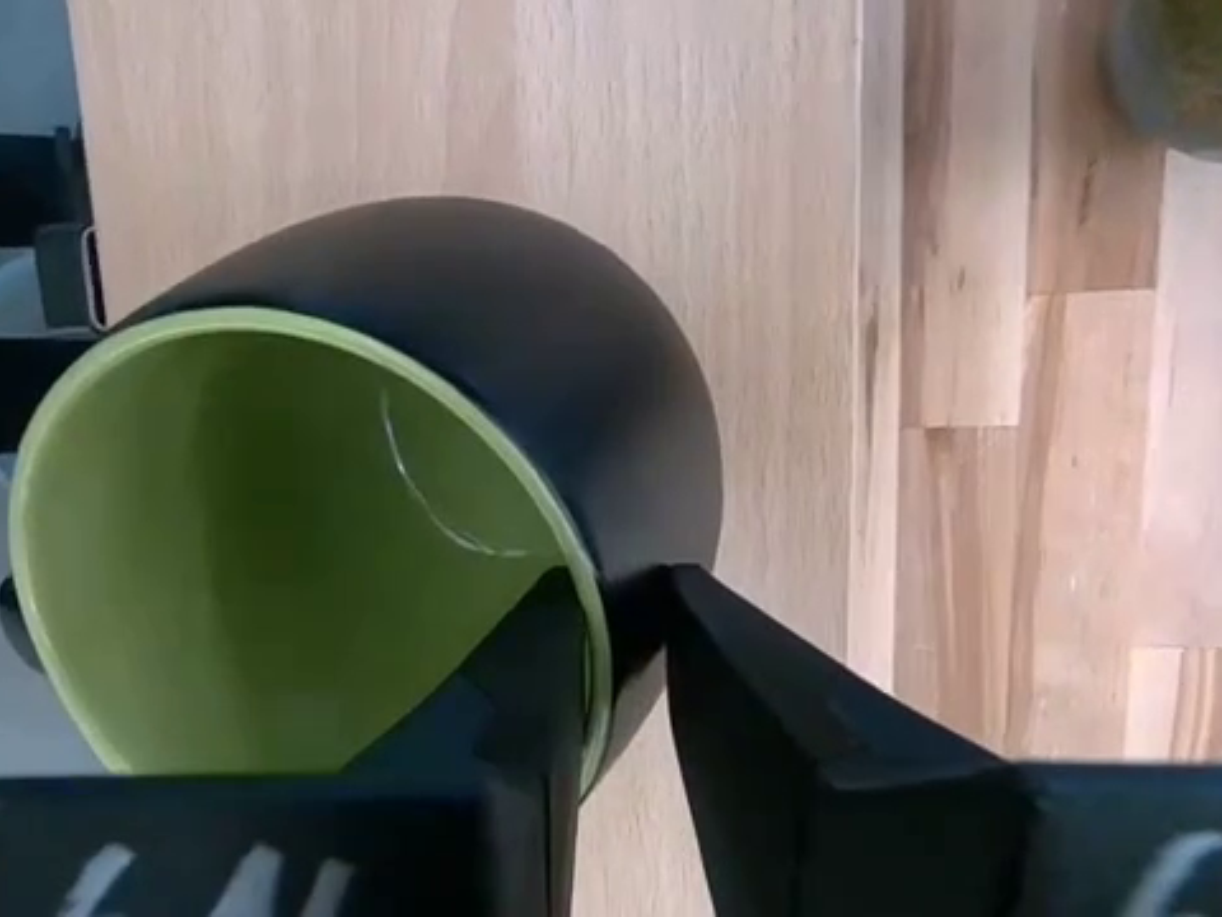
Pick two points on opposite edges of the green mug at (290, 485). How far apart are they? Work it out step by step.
Actual span ≈ 9.8 cm
Endpoints: (15, 478), (720, 498)
Span in pixels = sqrt((720 - 15)^2 + (498 - 478)^2) = 705 px
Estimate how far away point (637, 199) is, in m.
0.196
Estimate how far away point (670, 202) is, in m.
0.195
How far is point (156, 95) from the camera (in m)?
0.223
